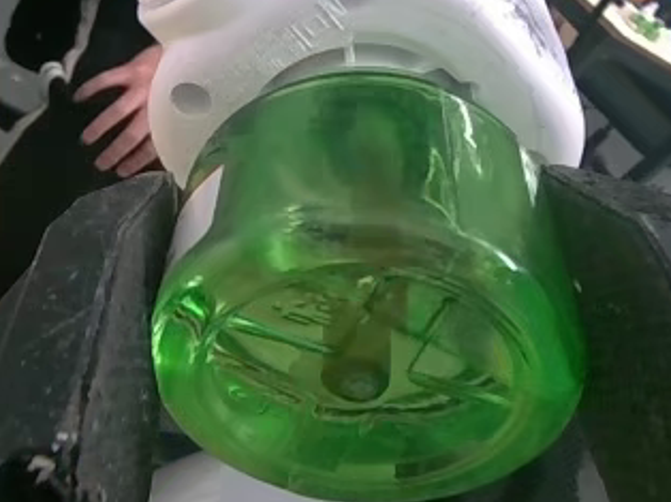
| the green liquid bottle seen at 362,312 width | 0.04m |
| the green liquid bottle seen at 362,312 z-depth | 0.08m |
